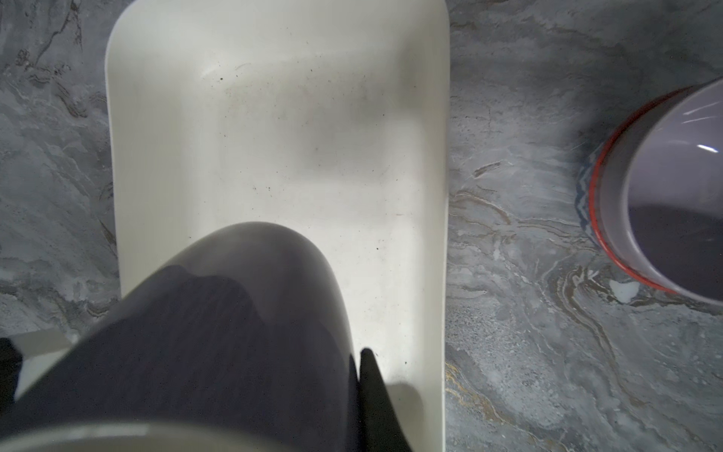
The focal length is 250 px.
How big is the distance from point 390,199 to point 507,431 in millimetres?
230

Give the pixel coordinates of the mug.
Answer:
(215, 332)

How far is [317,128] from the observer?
0.815 feet

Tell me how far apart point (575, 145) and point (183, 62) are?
37.7 centimetres

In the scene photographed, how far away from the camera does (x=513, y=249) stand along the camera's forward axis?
0.737 feet

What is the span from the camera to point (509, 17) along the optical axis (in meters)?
0.213

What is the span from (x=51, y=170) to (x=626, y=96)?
60.0 cm

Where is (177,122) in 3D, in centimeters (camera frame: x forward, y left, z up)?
(27.3, 18.4, 9.8)

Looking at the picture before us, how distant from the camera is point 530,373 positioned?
0.229 m

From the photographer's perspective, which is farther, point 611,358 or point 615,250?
point 611,358

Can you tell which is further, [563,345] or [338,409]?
[563,345]

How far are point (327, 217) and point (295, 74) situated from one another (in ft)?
0.444

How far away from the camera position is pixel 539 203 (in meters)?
0.218

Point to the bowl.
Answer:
[665,176]

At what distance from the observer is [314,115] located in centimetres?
24.8

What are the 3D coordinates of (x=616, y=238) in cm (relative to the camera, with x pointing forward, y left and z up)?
(15.1, -16.0, -1.0)

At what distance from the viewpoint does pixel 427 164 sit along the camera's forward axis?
23.3cm

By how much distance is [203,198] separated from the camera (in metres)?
0.275

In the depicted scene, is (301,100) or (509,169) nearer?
(509,169)
